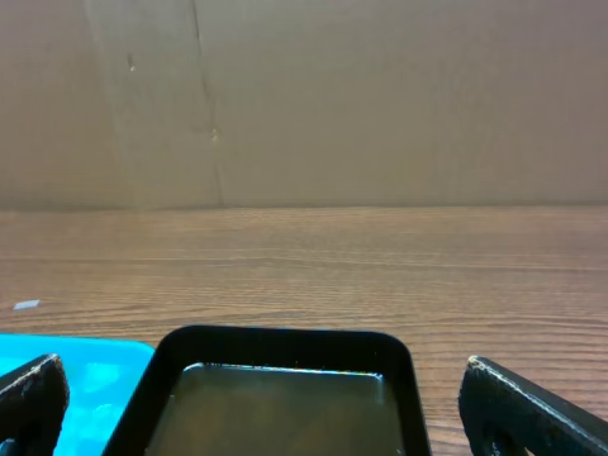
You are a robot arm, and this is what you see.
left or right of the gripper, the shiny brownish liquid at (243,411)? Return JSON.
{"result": "left"}
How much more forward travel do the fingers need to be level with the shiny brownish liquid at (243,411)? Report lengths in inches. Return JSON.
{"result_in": 5.8}
